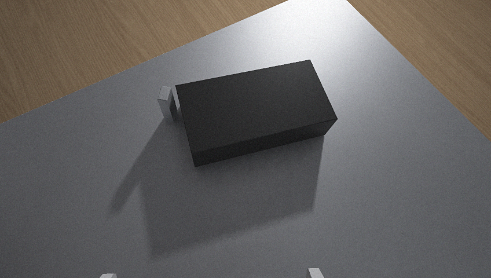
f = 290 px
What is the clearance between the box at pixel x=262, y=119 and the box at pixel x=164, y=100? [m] 0.005
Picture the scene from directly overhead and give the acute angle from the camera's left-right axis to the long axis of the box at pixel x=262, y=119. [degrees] 16
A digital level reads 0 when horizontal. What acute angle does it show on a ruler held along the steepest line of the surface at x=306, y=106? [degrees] 0
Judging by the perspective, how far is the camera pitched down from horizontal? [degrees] 66
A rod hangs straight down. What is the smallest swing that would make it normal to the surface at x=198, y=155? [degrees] 90
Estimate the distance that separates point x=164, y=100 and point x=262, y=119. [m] 0.110
